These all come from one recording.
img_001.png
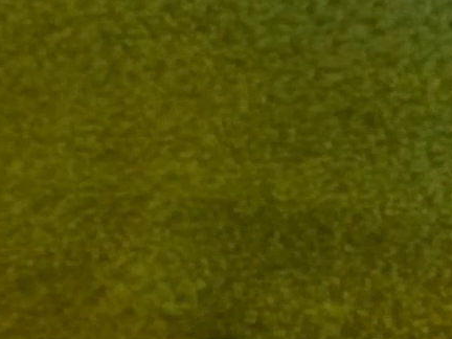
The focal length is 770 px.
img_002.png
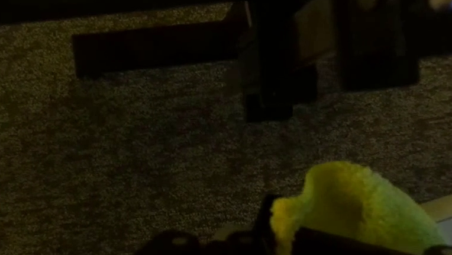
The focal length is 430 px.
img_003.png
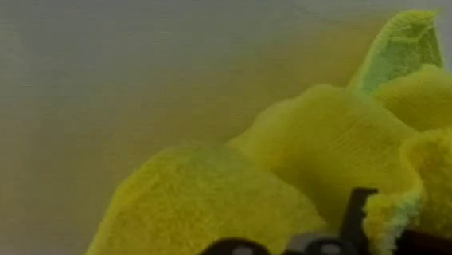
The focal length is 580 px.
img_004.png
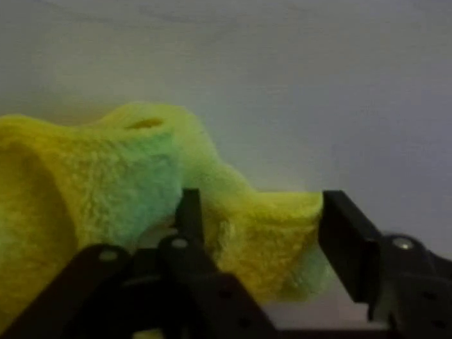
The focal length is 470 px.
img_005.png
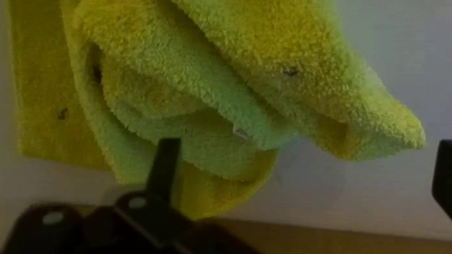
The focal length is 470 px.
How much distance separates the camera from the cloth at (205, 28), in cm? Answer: 20.5cm
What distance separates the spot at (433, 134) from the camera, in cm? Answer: 30.5cm
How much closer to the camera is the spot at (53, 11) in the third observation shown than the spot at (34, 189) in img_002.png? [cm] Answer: 55.9cm
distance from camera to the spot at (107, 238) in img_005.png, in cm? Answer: 11.3cm
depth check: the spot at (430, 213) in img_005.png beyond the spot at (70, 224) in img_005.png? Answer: Yes
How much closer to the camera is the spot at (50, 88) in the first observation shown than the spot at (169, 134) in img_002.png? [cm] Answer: 73.6cm
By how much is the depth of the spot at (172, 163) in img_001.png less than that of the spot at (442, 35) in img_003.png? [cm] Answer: 15.0cm
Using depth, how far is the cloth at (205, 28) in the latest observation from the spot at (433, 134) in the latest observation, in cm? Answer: 17.9cm
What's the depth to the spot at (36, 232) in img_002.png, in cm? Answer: 84.9cm
